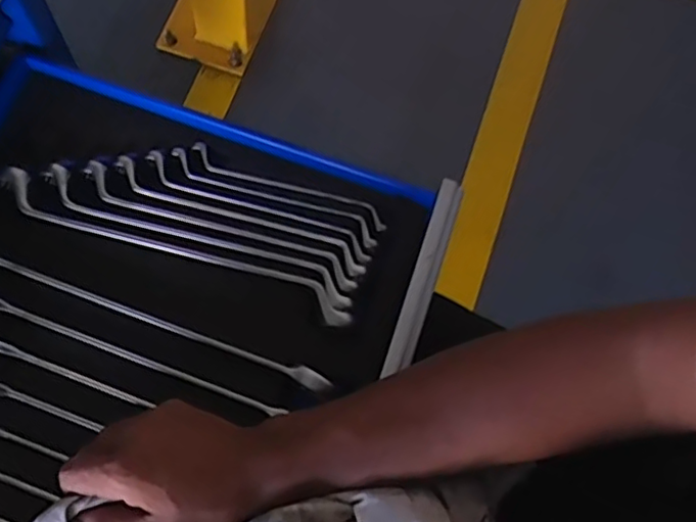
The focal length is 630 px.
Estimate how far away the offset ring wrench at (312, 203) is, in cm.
53.8
